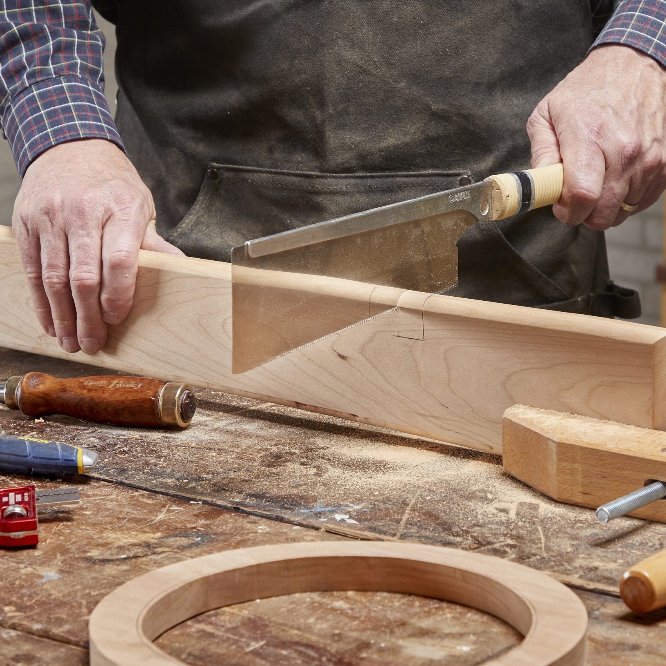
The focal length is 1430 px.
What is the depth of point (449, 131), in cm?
135.3
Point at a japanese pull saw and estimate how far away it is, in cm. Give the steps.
Position in the image: (362, 262)
Edges: (231, 321), (562, 172)
Apparent size = sqrt((562 - 231)**2 + (321 - 172)**2) = 363 px
Physical size ~ 27.8 cm
Depth = focal length * physical size / apparent size = 1430 * 27.8 / 363 = 109.5 cm
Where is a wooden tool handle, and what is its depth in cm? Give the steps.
Position in the image: (105, 399)
Edges: (6, 391), (195, 407)
Apparent size = sqrt((195 - 6)**2 + (407 - 391)**2) = 190 px
Physical size ~ 15.0 cm
Depth = focal length * physical size / apparent size = 1430 * 15.0 / 190 = 112.9 cm
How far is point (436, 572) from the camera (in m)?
0.87
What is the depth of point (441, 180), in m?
1.35
